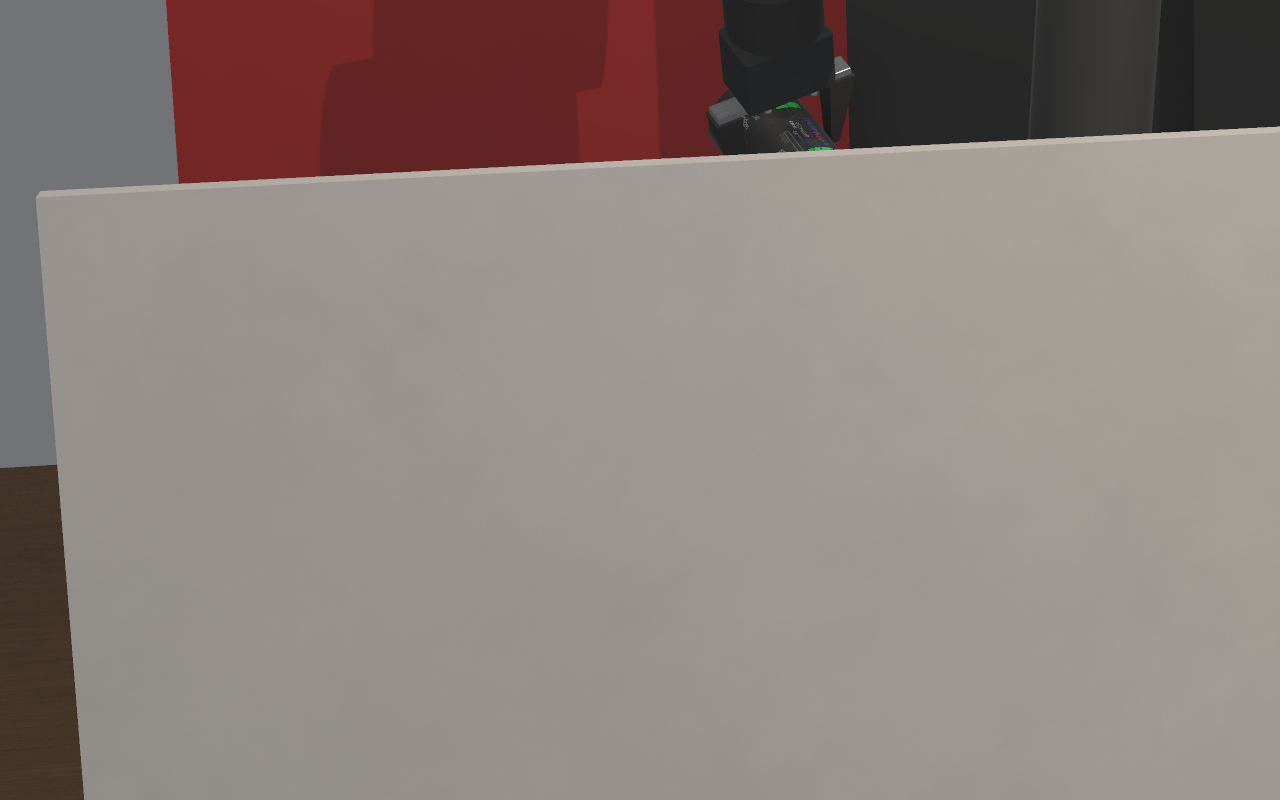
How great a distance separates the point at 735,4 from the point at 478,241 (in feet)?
2.453

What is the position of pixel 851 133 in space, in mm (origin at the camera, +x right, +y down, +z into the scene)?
(144, -181, 2001)

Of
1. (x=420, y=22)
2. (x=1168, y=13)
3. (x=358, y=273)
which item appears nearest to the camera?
(x=358, y=273)

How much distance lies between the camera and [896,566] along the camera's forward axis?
1202 millimetres

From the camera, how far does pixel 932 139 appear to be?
78.25 inches

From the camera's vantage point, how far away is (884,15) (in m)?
1.979

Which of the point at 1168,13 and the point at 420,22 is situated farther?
the point at 420,22

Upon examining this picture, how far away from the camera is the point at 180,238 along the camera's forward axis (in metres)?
1.144

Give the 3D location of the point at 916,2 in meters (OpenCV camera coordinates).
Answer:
(0.185, -0.267, 1.971)

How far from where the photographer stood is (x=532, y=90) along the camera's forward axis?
7.181 feet

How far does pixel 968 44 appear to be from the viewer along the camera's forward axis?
6.457 ft

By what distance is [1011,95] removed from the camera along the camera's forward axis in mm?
1968

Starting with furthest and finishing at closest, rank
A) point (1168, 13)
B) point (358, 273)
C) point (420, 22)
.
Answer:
point (420, 22) → point (1168, 13) → point (358, 273)

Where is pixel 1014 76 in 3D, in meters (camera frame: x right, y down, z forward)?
(0.250, -0.216, 1.965)

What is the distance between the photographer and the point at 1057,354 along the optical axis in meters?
1.192

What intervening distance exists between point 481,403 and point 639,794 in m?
0.177

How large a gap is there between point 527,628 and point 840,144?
1088mm

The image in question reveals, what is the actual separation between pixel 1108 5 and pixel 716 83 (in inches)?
24.06

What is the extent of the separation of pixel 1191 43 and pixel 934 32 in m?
0.170

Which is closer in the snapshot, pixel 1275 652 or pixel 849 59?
pixel 1275 652

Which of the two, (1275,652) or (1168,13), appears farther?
(1168,13)

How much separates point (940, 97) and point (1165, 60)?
0.497 feet

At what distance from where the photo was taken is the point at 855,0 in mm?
1982
